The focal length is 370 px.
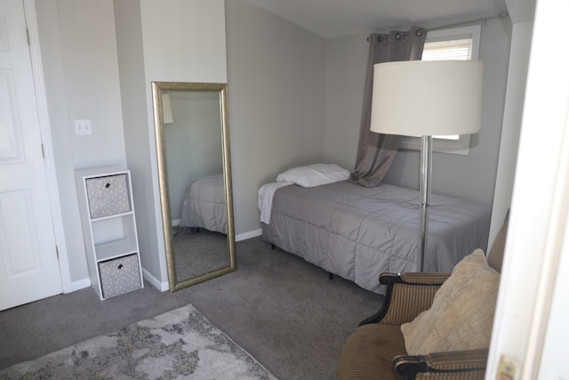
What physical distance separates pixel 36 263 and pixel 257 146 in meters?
2.23

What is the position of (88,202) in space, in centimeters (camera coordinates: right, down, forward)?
(-146, 9, 277)

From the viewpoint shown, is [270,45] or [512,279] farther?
[270,45]

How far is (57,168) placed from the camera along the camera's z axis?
9.29 ft

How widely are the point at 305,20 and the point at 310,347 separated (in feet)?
10.3

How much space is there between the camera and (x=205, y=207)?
3.27m

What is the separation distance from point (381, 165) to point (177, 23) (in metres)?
2.29

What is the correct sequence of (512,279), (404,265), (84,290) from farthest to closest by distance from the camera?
(84,290), (404,265), (512,279)

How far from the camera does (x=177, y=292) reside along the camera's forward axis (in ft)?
9.84

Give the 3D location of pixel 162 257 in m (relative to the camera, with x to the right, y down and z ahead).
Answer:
(-0.98, 0.54, 2.98)

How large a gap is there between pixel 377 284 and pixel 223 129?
1771mm

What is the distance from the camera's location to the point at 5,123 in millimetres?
2570

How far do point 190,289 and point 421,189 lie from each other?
2005mm

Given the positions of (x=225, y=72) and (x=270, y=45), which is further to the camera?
(x=270, y=45)

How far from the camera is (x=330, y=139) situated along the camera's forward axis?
450 cm

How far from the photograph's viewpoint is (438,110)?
5.50ft

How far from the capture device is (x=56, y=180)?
2.83 meters

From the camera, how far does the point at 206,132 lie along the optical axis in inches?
123

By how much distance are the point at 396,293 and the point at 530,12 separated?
1.36 m

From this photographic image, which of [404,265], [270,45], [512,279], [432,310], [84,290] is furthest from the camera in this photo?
[270,45]

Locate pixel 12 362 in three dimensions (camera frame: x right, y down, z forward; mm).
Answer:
(-1606, 1020, 2189)

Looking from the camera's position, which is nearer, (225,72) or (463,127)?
(463,127)

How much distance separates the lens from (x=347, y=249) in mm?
2930
